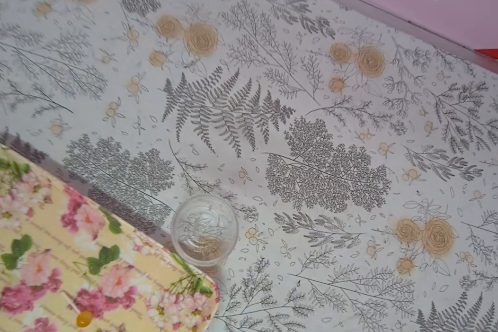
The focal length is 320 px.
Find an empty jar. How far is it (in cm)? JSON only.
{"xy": [204, 230], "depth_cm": 36.5}
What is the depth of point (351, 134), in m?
0.401
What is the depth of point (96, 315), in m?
0.336
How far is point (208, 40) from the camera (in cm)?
39.3
